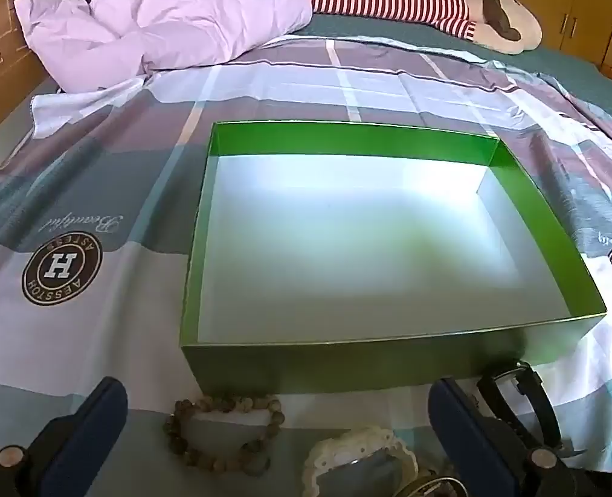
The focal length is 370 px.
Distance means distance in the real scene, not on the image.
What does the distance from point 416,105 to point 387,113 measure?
0.065m

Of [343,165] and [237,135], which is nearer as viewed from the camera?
[237,135]

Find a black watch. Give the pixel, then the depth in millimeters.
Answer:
(521,404), 223 millimeters

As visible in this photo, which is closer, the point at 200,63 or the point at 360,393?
the point at 360,393

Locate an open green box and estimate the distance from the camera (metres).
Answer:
(337, 359), 0.183 metres

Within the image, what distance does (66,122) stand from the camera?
401 millimetres

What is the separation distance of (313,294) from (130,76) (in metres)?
0.405

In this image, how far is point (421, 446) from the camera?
0.668ft

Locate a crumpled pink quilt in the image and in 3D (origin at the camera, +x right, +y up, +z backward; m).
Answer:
[168, 12], at (-0.219, 0.402, -0.501)

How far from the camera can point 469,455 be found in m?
0.081

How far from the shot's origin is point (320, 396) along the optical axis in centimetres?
22.3

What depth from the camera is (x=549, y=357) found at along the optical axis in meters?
0.234

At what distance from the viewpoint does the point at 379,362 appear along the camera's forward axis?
0.193 m

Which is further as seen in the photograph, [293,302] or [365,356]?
[293,302]

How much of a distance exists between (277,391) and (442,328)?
0.435ft

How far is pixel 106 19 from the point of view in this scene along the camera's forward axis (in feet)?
1.518

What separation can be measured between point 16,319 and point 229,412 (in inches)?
7.70

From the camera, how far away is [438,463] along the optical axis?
7.70 inches

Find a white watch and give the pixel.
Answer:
[358, 474]

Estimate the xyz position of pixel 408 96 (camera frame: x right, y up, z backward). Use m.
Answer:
(0.162, 0.238, -0.532)

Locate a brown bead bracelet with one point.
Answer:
(216, 435)

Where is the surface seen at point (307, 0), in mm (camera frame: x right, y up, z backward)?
(15, 526, -662)
